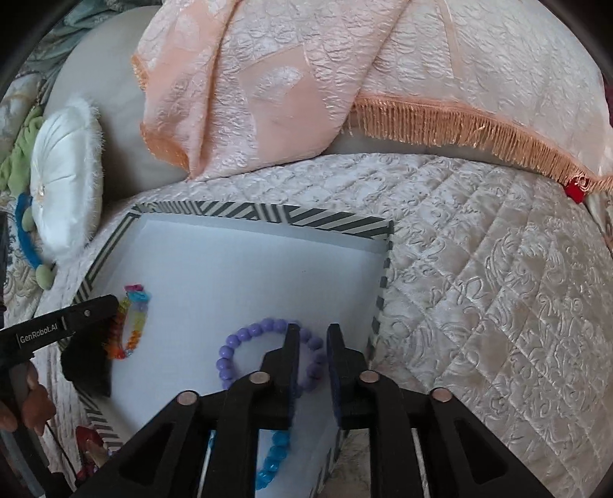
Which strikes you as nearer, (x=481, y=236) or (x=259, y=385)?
(x=259, y=385)

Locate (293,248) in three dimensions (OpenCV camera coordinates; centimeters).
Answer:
(-1.2, -1.9, 19.2)

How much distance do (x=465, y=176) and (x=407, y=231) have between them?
0.123 m

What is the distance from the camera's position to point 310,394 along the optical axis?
127 mm

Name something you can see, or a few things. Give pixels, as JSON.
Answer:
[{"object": "blue bead bracelet", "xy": [274, 456]}, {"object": "purple bead bracelet", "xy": [245, 345]}]

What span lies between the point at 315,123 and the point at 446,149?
0.159m

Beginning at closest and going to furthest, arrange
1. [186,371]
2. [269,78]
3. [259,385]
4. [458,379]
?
[259,385] < [458,379] < [186,371] < [269,78]

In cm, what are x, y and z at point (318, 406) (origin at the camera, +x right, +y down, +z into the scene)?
(0.6, 7.8, 12.2)

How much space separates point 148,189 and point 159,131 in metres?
0.217

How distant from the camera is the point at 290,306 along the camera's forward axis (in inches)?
6.45

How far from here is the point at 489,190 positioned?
19.0 centimetres

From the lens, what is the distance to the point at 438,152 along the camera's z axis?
23.0 centimetres

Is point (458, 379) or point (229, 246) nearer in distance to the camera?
point (458, 379)

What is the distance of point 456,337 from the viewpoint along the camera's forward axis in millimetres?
129

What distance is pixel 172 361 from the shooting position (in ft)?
0.514

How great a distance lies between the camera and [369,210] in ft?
0.669

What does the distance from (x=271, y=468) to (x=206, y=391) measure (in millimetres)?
70

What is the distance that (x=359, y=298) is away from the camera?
15.6 centimetres
